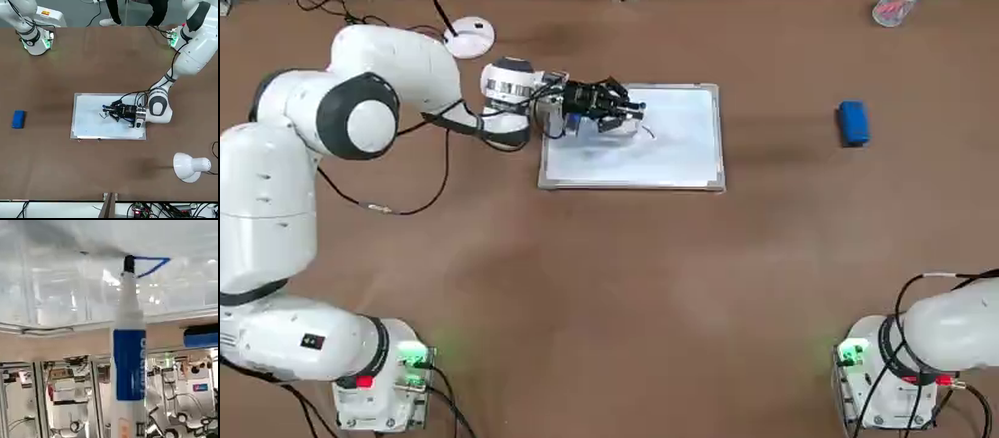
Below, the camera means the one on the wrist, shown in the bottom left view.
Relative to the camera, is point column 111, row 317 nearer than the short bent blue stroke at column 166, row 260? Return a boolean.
false
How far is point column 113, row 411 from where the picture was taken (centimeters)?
about 13.5 cm
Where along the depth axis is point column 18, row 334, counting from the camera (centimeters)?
about 35.3 cm
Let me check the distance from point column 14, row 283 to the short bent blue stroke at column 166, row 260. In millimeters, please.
about 77 mm
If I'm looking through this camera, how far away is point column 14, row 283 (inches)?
about 7.3 in
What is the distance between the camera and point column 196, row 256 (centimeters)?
about 16.3 cm
